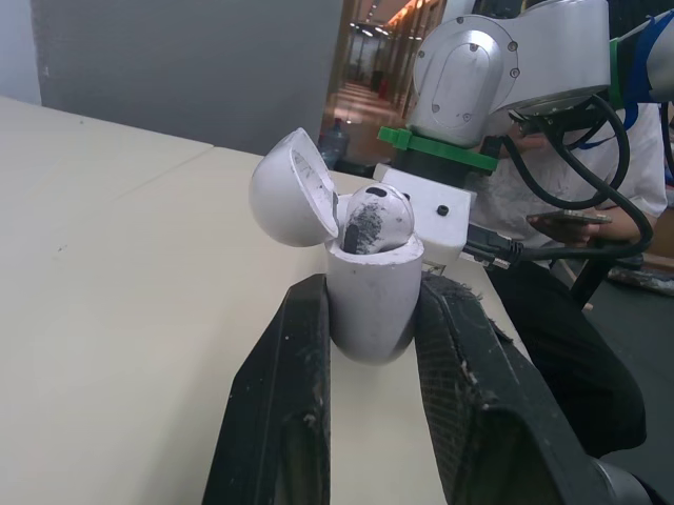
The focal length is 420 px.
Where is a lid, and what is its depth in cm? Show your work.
Location: (291, 192)
Opposite edges: (270, 151), (317, 244)
Size in pixels = √((317 - 270)² + (244 - 151)²) = 104 px
True size ≈ 2.1 cm
Depth = focal length · true size / size in pixels = 420 · 2.1 / 104 = 8.5 cm
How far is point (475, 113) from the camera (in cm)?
23.6
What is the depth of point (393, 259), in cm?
7.7
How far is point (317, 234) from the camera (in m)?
0.082
